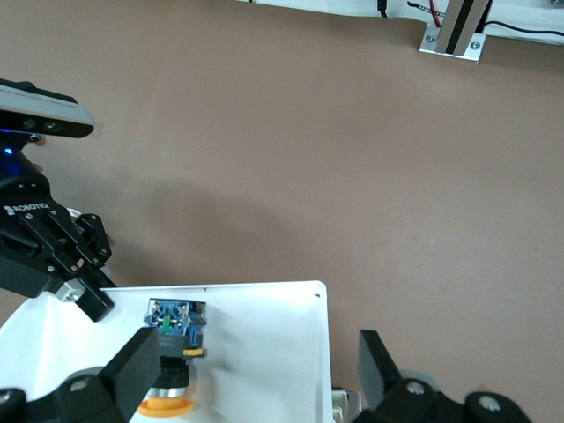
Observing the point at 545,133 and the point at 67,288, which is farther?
the point at 545,133

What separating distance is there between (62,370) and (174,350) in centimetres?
14.0

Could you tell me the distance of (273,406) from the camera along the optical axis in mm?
230

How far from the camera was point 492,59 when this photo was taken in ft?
1.518

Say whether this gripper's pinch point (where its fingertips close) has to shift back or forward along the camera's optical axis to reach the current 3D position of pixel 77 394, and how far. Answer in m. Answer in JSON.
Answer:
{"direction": "back", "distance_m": 0.062}

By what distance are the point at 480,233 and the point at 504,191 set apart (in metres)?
0.062

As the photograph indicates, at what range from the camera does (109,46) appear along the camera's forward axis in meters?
0.625

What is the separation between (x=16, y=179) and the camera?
272 mm

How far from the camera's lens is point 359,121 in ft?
1.601

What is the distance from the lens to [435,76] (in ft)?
1.560

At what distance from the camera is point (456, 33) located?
16.97 inches

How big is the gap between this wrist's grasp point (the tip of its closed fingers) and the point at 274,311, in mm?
84

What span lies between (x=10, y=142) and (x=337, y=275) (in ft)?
1.226

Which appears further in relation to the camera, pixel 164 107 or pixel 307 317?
pixel 164 107

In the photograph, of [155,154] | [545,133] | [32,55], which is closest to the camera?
[545,133]

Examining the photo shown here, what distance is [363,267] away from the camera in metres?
0.449

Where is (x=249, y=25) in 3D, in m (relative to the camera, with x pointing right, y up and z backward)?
(-0.057, 0.312, -0.563)

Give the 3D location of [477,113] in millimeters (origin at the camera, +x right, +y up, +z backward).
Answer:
(259, 134, -454)

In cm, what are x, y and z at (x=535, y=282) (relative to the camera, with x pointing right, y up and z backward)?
(29.8, -8.3, -40.1)

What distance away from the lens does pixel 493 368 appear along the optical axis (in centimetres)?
39.4

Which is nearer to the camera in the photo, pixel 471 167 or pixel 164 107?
pixel 471 167

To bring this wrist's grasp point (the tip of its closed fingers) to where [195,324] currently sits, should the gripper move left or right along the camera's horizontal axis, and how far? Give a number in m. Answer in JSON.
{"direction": "left", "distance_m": 0.056}

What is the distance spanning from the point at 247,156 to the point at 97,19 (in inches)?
17.03

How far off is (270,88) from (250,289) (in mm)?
372

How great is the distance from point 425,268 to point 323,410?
27.8 cm

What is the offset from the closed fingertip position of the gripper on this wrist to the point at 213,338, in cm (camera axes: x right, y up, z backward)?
(-4.3, -3.6, -9.5)

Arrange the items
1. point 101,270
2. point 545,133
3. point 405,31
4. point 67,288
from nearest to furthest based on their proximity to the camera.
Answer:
point 67,288
point 101,270
point 545,133
point 405,31
